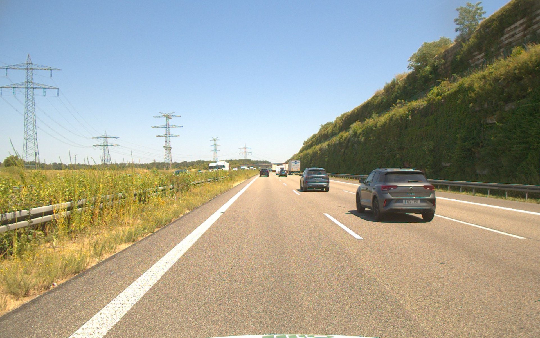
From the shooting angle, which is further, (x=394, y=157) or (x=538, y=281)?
(x=394, y=157)

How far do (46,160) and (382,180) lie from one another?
9179 mm

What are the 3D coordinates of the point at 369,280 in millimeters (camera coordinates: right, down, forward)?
(1323, 1519, 6334)

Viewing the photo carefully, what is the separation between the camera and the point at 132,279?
628 centimetres

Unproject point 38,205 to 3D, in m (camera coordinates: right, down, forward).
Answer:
(-4.22, 0.67, 8.13)

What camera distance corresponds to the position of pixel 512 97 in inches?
1201

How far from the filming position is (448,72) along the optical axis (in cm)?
5856

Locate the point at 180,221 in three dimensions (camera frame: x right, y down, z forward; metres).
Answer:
(-2.83, 1.57, 13.61)

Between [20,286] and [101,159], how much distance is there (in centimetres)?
839

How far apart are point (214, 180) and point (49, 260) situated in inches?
1210

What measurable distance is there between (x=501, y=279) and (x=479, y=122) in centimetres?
3274

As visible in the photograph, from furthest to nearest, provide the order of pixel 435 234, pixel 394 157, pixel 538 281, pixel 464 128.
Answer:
pixel 394 157 > pixel 464 128 > pixel 435 234 > pixel 538 281

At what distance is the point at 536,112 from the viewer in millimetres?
28065

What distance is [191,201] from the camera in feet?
59.1

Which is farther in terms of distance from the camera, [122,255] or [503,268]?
[122,255]

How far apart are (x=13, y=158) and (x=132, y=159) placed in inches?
198

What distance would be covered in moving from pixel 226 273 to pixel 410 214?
23.4 feet

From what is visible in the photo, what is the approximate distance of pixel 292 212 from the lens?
52.8 feet

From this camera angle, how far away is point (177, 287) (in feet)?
19.4

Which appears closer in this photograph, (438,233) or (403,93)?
(438,233)

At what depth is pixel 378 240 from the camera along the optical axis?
391 inches

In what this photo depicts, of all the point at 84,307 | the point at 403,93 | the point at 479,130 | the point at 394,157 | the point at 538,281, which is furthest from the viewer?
the point at 403,93

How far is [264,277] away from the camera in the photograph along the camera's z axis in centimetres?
650
